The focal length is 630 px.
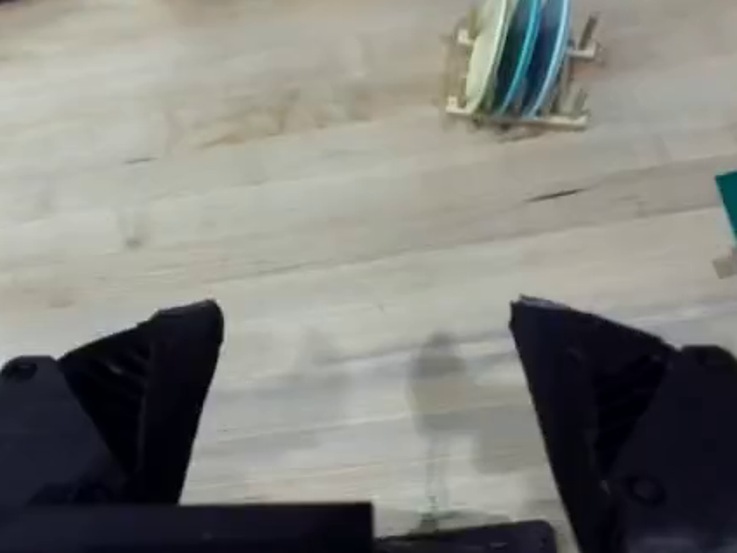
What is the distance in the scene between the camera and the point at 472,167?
0.591 metres

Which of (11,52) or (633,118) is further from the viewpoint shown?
(11,52)

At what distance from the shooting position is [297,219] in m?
0.604

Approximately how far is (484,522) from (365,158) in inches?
13.54

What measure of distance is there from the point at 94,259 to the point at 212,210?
0.127 meters

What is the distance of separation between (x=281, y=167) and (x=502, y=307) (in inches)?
9.74

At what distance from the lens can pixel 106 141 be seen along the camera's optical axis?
64.0 centimetres

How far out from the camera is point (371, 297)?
1.916 feet

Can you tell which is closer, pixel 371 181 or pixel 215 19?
pixel 371 181

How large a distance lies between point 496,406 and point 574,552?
0.436 feet

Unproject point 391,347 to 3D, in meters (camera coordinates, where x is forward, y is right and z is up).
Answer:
(0.575, 0.020, -0.064)

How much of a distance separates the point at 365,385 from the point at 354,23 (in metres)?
0.355

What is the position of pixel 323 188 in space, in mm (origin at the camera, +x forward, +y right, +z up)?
(605, -43, 85)

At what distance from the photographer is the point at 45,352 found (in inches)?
24.18

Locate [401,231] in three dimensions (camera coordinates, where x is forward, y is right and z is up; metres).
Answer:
(0.590, 0.030, 0.042)

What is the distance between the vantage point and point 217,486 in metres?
0.573

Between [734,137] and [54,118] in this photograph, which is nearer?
[734,137]

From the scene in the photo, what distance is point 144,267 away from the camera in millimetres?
614

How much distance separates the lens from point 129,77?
64.8 centimetres

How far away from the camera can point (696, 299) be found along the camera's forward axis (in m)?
0.551

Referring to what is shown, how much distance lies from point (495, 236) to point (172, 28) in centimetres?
39.3
